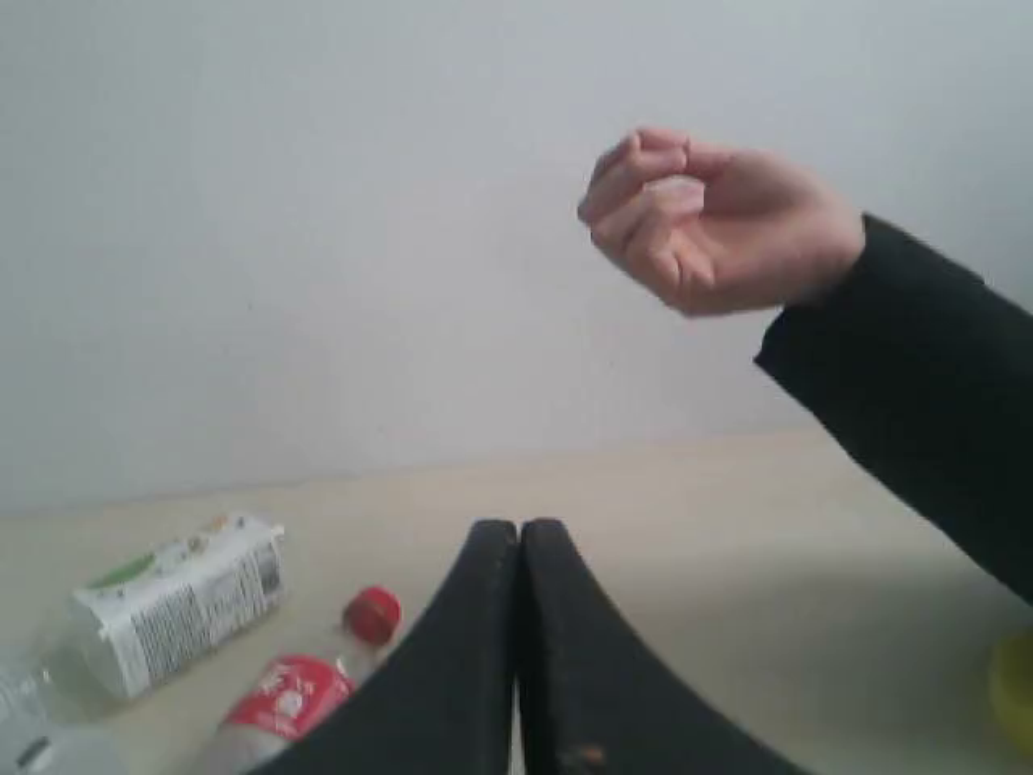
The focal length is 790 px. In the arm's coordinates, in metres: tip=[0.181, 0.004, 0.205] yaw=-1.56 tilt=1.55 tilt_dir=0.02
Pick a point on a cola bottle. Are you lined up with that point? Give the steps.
Cola bottle: pixel (297, 695)
Where the gripper would land if lowered straight down: below the image
Gap right in the image ≈ -0.125 m
Gap up in the image ≈ 0.189 m
Image right, in the arm's axes = (cos(yaw), sin(yaw)) = (cos(-1.56), sin(-1.56)) = (0.011, -1.000)
Image up, in the arm's axes = (-sin(yaw), cos(yaw)) = (1.000, 0.011)
Move = gap right * image right + gap up * image up = -0.125 * (0.011, -1.000) + 0.189 * (1.000, 0.011) = (0.188, 0.127) m
Goal = tip + move = (0.181, 0.004) + (0.188, 0.127) = (0.369, 0.131) m
Distance to move = sqrt(0.188^2 + 0.127^2) = 0.227 m
Lined up (within 0.02 m)? 0.227 >= 0.02, so no
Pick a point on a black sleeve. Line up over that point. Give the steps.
Black sleeve: pixel (922, 404)
Where the gripper would land if lowered straight down: below the image
Gap right in the image ≈ 0.163 m
Gap up in the image ≈ 0.208 m
Image right, in the arm's axes = (cos(yaw), sin(yaw)) = (cos(-1.56), sin(-1.56)) = (0.011, -1.000)
Image up, in the arm's axes = (-sin(yaw), cos(yaw)) = (1.000, 0.011)
Move = gap right * image right + gap up * image up = 0.163 * (0.011, -1.000) + 0.208 * (1.000, 0.011) = (0.210, -0.161) m
Goal = tip + move = (0.181, 0.004) + (0.210, -0.161) = (0.391, -0.157) m
Distance to move = sqrt(0.210^2 + (-0.161)^2) = 0.265 m
Already lined up (within 0.02 m)? 0.265 >= 0.02, so no
